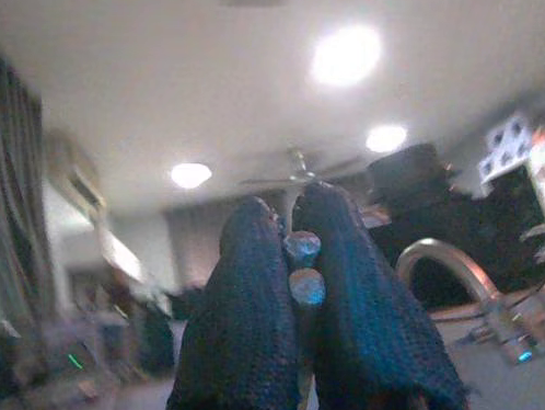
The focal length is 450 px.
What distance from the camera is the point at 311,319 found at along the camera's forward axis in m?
0.070

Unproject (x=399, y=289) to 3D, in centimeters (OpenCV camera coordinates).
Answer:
(1.9, 1.3, 6.7)

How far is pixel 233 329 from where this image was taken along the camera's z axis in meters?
0.061

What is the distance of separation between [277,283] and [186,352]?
0.016 m

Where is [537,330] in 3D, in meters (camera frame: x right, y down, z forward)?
(0.211, 0.100, 0.365)

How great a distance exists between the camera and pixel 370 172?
0.897m

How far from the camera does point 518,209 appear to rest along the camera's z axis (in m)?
0.789

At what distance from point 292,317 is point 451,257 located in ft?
1.347

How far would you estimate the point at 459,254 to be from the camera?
43.4 centimetres

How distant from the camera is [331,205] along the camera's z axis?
0.081m

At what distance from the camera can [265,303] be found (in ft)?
0.207

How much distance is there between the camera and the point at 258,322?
0.200 ft

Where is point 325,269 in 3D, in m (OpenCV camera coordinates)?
(0.008, 0.010, 0.073)

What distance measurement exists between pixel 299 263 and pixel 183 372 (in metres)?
0.025

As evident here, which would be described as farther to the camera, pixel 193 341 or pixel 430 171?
pixel 430 171

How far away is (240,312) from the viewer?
2.44 inches
